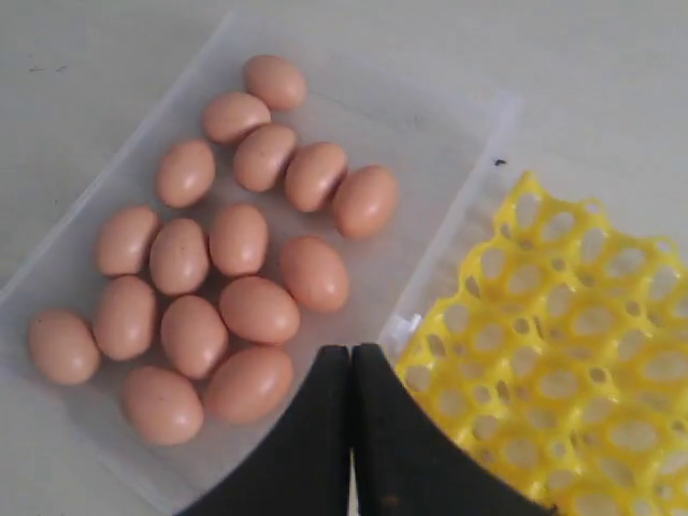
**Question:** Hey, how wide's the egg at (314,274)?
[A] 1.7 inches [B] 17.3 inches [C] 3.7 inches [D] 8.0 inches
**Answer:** [A] 1.7 inches

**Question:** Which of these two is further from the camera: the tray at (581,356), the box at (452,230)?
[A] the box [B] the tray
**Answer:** [A] the box

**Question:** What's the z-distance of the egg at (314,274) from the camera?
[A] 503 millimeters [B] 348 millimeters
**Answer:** [B] 348 millimeters

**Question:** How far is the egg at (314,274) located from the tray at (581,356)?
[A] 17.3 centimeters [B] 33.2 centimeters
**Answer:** [A] 17.3 centimeters

